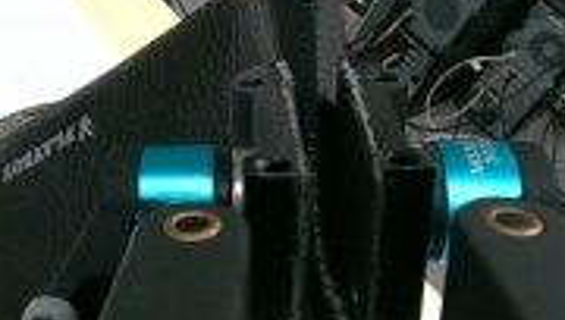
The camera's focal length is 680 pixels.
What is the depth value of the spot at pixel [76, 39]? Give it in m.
Approximately 0.365 m.
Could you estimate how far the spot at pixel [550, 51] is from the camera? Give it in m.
Close to 1.484 m.
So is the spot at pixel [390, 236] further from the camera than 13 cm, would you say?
nope
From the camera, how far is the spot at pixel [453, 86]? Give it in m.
I'd estimate 1.555 m.
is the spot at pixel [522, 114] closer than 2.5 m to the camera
yep
